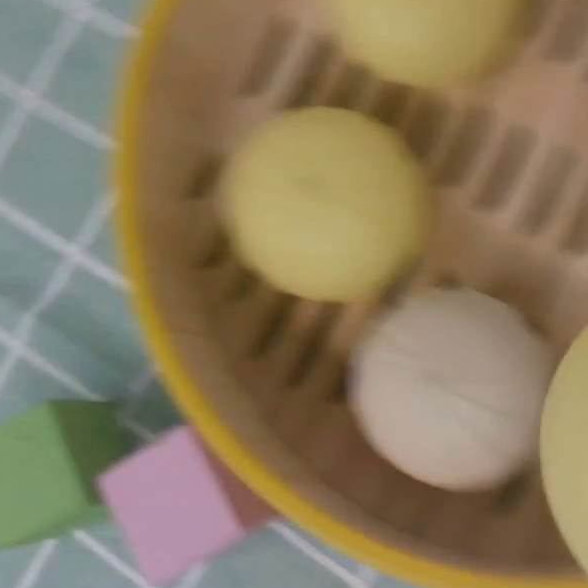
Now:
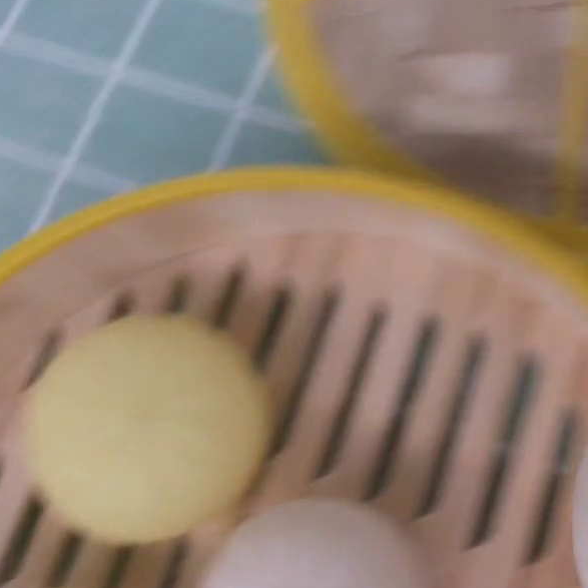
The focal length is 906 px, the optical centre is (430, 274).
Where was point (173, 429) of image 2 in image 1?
out of view
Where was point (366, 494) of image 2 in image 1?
out of view
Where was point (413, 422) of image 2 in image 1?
out of view
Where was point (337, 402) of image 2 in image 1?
out of view
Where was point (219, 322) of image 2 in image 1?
out of view
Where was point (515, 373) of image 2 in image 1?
out of view
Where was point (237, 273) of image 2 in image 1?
out of view
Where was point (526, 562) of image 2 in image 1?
out of view
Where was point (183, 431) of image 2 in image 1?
out of view
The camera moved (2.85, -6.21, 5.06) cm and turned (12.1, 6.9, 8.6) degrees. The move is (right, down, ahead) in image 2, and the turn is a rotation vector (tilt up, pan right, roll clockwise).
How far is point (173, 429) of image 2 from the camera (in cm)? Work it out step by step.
Match in image 1: out of view, so can't triangulate
Depth by eye ≈ 21.1 cm
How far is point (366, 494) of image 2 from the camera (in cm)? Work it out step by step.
Match in image 1: out of view, so can't triangulate
Depth by eye ≈ 23.7 cm
